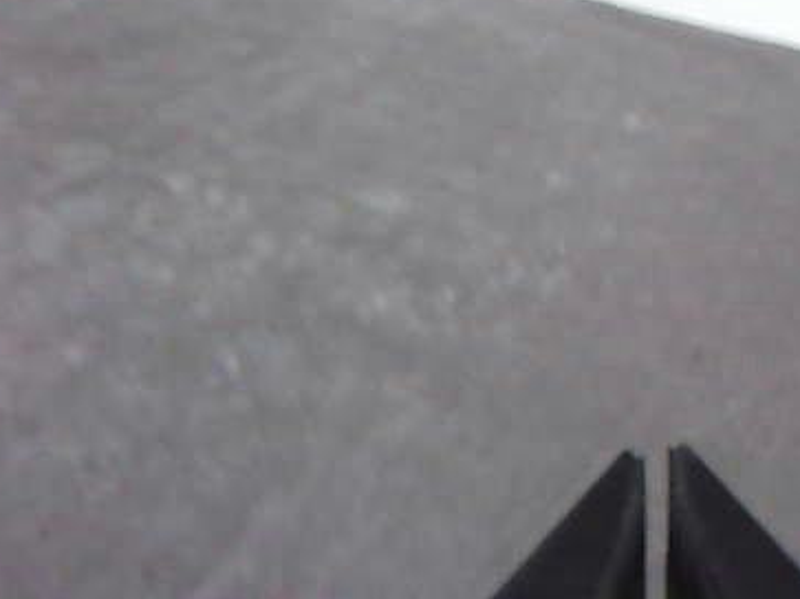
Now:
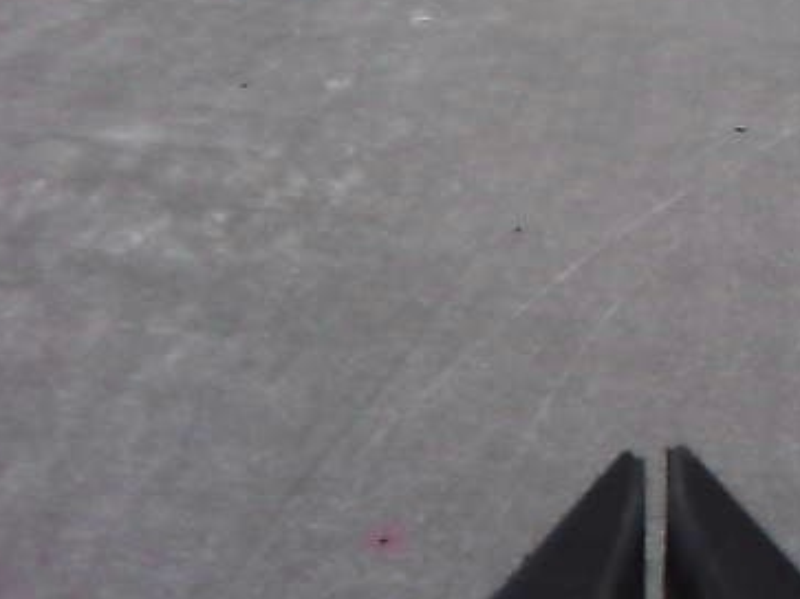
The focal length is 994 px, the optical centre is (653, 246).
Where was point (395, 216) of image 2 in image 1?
[594, 320]
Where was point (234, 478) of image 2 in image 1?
[444, 547]
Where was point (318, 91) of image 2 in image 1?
[539, 183]
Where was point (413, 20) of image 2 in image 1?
[626, 124]
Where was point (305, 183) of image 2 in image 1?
[521, 274]
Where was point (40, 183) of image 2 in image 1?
[308, 236]
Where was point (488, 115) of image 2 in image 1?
[683, 232]
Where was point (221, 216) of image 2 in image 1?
[450, 294]
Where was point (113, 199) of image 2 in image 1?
[364, 261]
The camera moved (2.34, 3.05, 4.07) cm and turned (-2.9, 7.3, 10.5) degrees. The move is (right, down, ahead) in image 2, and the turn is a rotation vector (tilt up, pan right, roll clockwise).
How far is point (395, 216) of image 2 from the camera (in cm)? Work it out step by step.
Same point in image 1: (594, 320)
Lens distortion: small
Without the rotation = (594, 320) rotated by (2.9, -7.3, -10.5) degrees = (476, 292)
Parallax in x = 476 - 395 = 81 px
Pixels from centre = 476 - 653 = -177 px
Depth = (focal length * move right - pixels from centre * move ahead) / parallax = (994 * 2.34 - (-177) * 4.07) / 81 = (2325.96 - (-720.39)) / 81 = 3046.35 / 81 = 37.6 cm
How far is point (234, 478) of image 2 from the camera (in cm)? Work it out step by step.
Same point in image 1: (444, 547)
Lens distortion: small
Without the rotation = (444, 547) rotated by (2.9, -7.3, -10.5) degrees = (368, 547)
Parallax in x = 368 - 234 = 134 px
Pixels from centre = 368 - 653 = -285 px
Depth = (focal length * move right - pixels from centre * move ahead) / parallax = (994 * 2.34 - (-285) * 4.07) / 134 = (2325.96 - (-1159.95)) / 134 = 3485.91 / 134 = 26.0 cm
